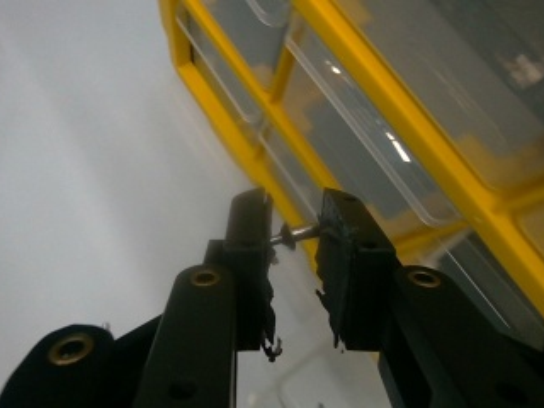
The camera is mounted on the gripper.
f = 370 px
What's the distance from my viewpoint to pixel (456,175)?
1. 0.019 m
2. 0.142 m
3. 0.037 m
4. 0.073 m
2

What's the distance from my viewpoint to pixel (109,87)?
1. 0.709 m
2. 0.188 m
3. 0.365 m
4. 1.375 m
3

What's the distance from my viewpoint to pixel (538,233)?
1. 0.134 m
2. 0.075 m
1

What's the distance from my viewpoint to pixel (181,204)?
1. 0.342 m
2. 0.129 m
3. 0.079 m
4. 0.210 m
1

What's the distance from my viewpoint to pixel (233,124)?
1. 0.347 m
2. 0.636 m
1

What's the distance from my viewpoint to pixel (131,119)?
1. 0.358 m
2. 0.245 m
1

